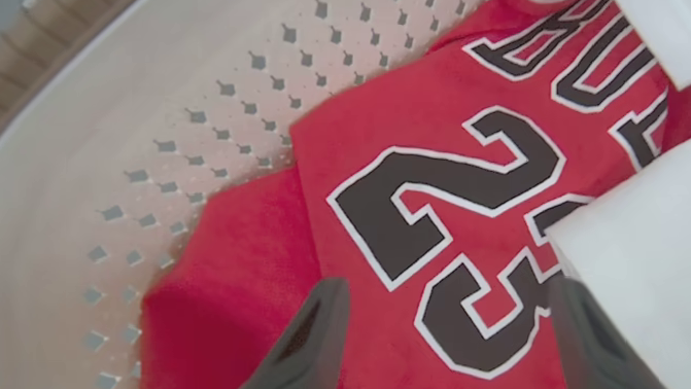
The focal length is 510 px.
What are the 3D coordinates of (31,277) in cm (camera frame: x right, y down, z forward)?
(-7.8, 2.1, 14.5)

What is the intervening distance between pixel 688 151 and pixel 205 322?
17.1 cm

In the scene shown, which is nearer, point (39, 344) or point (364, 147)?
point (39, 344)

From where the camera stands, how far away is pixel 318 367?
0.280ft

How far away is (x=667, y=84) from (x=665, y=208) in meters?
0.049

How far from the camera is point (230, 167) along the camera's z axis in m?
0.191

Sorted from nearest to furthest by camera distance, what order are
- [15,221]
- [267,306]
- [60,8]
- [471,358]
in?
[60,8] → [15,221] → [471,358] → [267,306]

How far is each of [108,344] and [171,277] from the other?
1.12 inches

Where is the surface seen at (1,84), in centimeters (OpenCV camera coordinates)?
(-6.7, -2.1, 11.6)

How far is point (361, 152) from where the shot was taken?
0.598ft

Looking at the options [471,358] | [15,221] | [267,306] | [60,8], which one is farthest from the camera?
[267,306]

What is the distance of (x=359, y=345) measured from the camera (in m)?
0.165

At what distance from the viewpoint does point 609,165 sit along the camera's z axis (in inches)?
6.33

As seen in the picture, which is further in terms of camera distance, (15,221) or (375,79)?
(375,79)

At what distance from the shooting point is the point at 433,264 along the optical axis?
0.535 feet

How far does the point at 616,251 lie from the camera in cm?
14.7

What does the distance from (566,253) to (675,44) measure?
78mm

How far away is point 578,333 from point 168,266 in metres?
0.160

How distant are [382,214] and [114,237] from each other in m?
0.080

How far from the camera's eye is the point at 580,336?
0.257 feet

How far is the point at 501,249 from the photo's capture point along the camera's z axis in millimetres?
163

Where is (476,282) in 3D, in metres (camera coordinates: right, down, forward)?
(0.043, 0.029, 0.162)
